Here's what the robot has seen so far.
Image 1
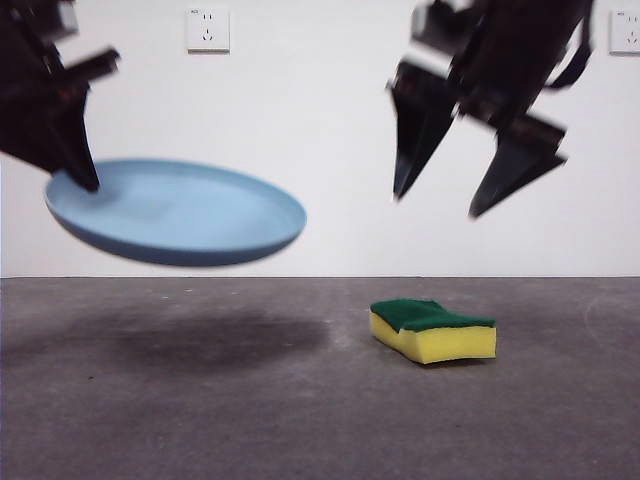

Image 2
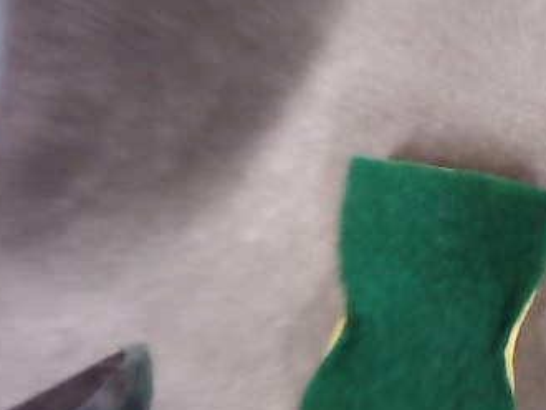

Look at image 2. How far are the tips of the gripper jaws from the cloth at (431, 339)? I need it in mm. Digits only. 94
